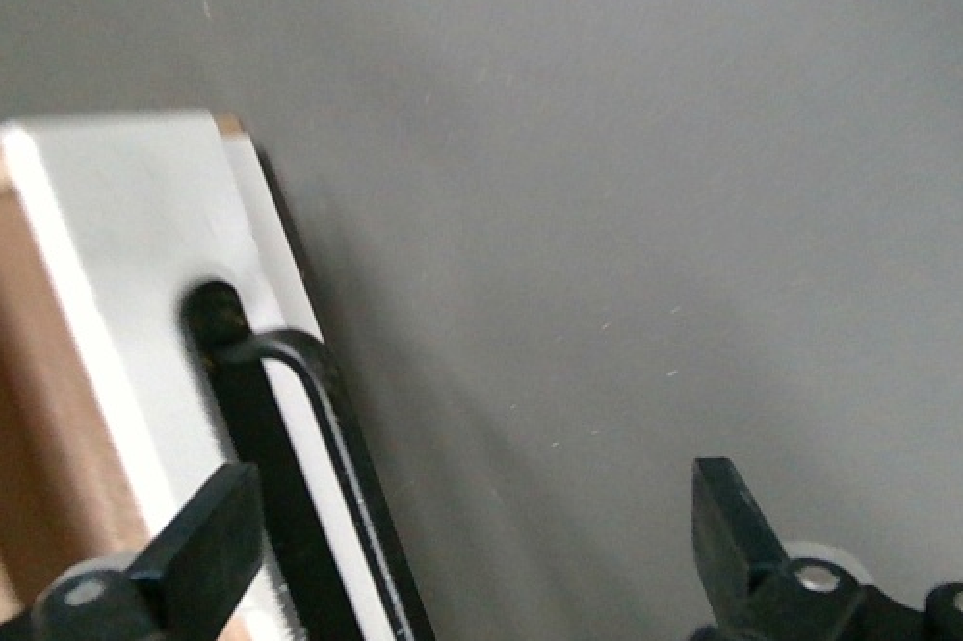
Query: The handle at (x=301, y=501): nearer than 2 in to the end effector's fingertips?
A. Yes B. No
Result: B
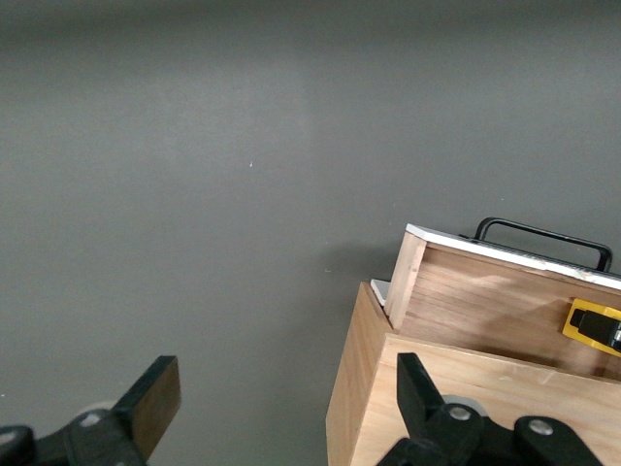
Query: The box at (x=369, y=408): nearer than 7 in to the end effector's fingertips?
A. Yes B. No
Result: B
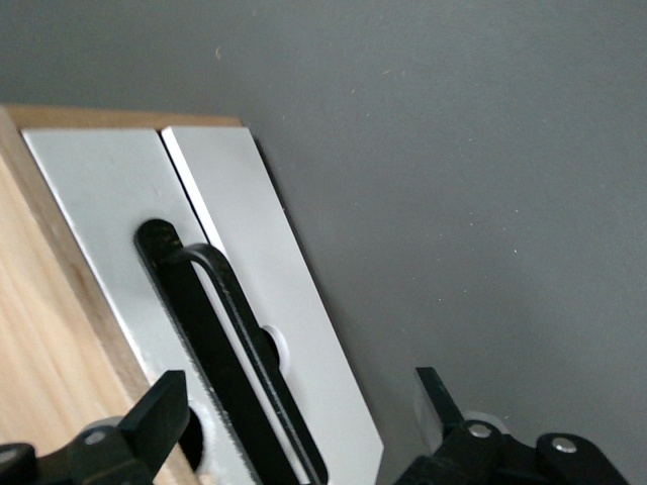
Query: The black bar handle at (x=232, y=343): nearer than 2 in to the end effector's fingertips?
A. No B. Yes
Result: A
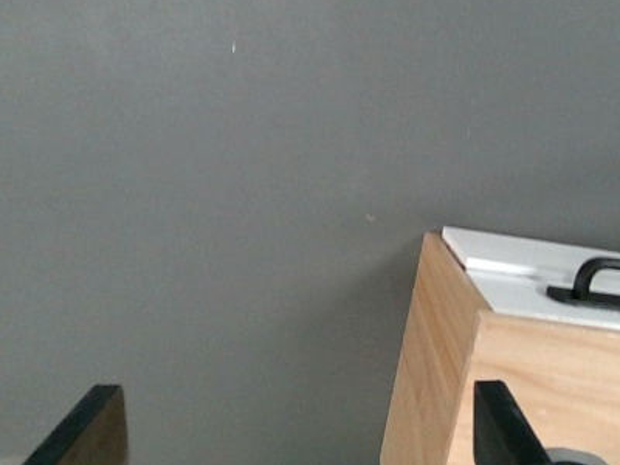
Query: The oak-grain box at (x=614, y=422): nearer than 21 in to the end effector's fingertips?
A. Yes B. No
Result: A
